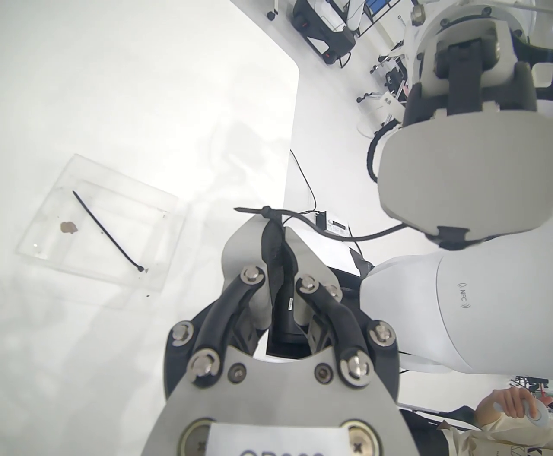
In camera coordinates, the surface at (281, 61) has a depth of 49 cm.
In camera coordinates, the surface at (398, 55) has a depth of 283 cm.
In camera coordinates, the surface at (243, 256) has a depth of 10 cm.
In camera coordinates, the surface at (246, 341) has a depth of 8 cm.
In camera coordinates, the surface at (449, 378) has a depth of 200 cm.
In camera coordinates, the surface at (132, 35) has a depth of 27 cm.
